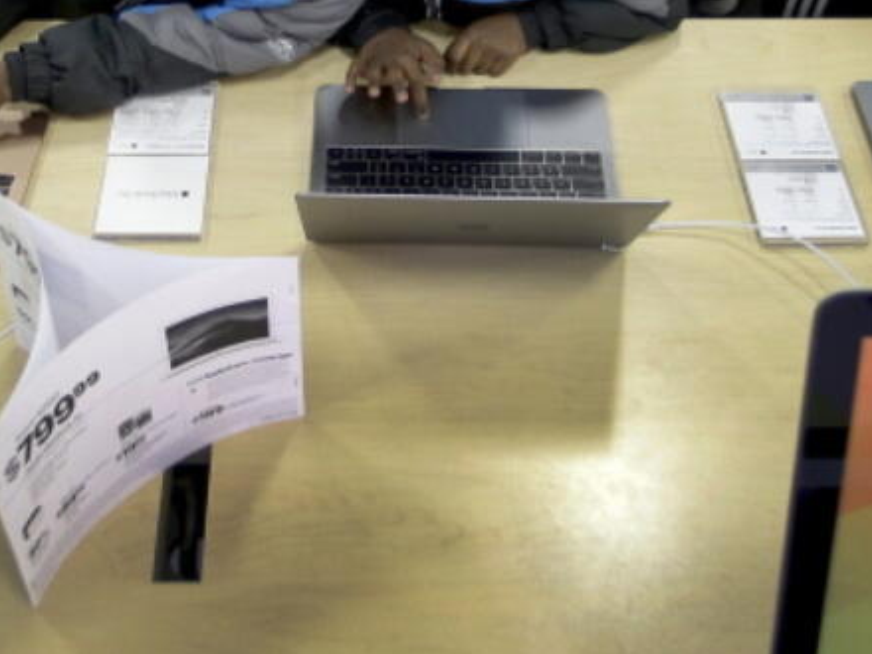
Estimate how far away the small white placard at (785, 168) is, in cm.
128.0
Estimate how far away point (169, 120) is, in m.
1.357
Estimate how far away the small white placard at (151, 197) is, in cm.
128.1
